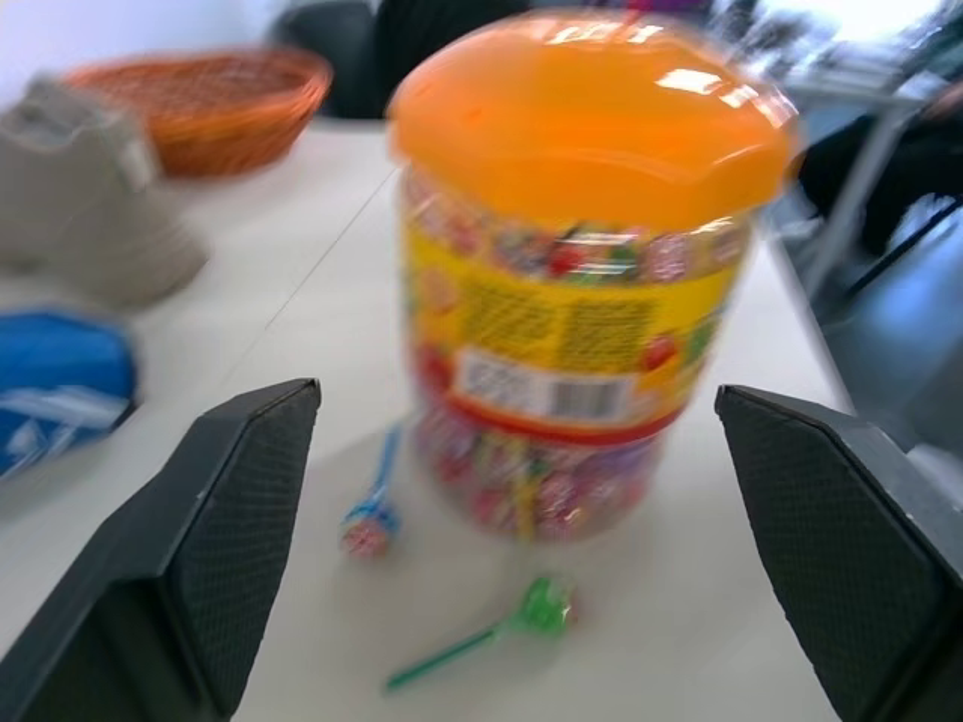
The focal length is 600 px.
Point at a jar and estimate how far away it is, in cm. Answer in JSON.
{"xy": [543, 271], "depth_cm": 16.9}
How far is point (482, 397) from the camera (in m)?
0.215
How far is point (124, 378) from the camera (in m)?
0.288
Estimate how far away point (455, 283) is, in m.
0.190
